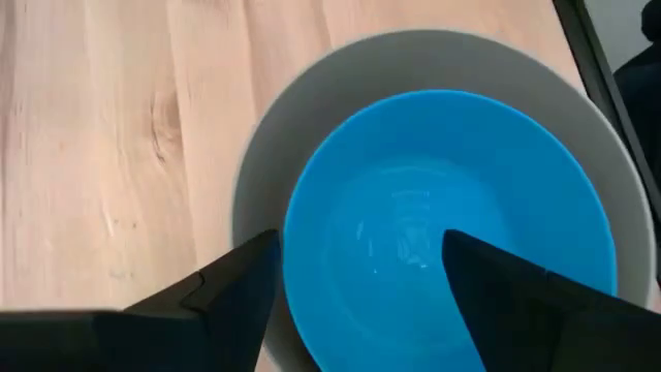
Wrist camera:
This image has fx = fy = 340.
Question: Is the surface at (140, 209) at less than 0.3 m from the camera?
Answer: Yep

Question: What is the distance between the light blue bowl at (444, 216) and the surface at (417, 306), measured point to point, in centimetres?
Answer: Around 5.0 cm

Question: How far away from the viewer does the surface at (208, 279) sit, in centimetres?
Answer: Around 7.2 cm

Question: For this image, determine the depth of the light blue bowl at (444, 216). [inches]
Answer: Around 7.2 in

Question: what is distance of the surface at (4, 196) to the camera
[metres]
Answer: Around 0.203 m

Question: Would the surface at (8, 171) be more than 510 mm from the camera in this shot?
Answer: Nope

